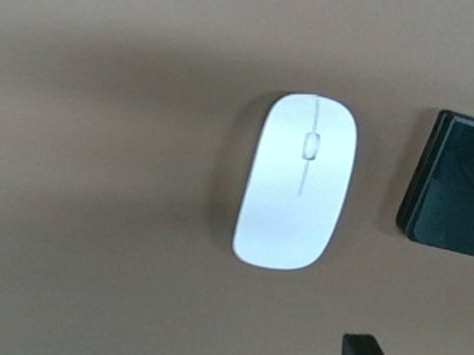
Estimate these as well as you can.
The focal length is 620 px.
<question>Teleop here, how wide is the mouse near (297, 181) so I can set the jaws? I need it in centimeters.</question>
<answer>6.1 cm</answer>
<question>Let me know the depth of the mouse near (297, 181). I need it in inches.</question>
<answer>14.4 in</answer>
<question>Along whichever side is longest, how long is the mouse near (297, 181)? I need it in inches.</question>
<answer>4.4 in</answer>
